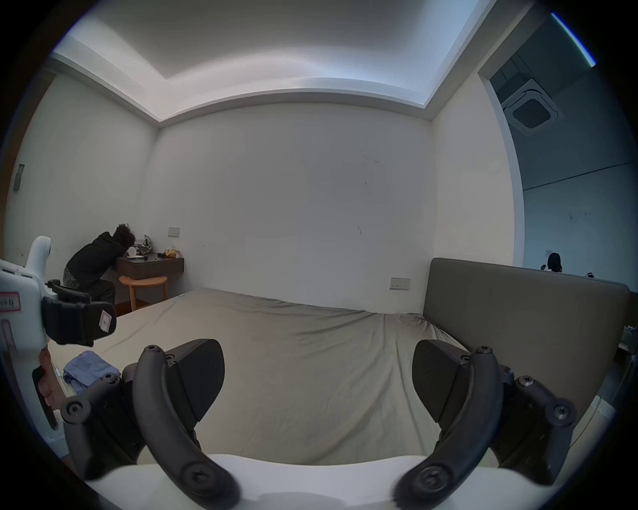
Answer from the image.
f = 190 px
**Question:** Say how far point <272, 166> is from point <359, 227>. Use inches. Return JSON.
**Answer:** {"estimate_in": 35.4}

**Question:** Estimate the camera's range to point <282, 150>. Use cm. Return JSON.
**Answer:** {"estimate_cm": 145.5}

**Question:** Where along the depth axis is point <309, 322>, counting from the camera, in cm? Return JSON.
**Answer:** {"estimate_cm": 115.1}

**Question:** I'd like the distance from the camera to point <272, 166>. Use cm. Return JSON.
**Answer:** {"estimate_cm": 146.5}

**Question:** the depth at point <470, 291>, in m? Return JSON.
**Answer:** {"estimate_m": 0.845}

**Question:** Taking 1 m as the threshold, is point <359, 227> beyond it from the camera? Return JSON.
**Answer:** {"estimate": true}

